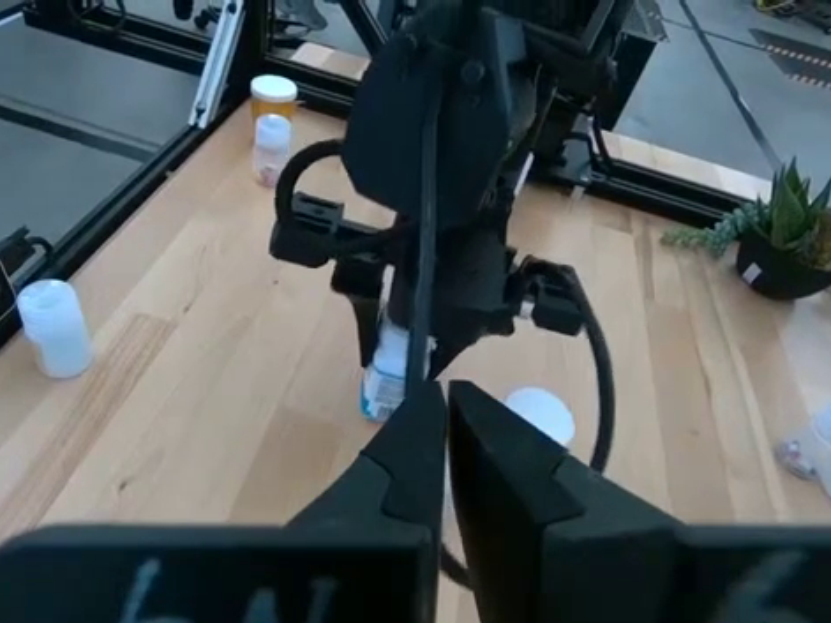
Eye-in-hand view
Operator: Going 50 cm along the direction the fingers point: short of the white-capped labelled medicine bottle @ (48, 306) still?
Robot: Nope
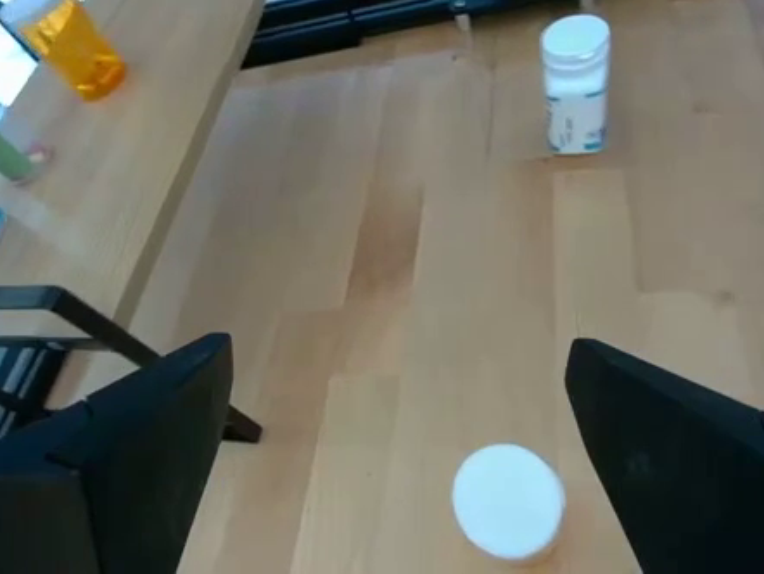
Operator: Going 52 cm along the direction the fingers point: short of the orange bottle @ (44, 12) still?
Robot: Nope
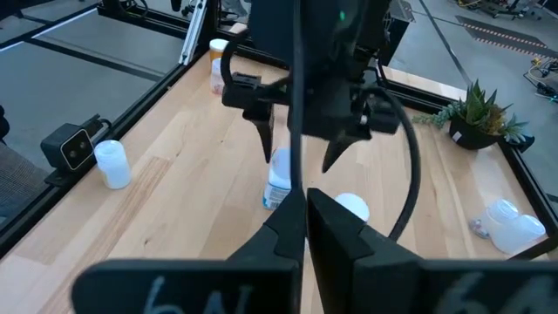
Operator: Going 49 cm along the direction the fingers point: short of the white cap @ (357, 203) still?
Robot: Nope
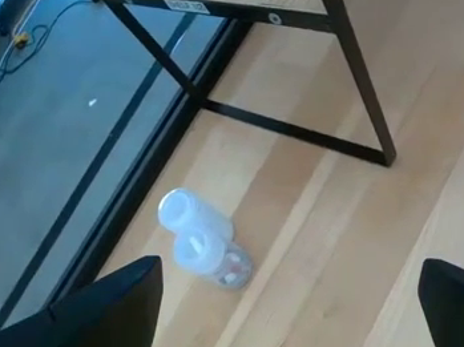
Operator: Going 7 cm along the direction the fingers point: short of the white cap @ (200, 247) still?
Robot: Yep
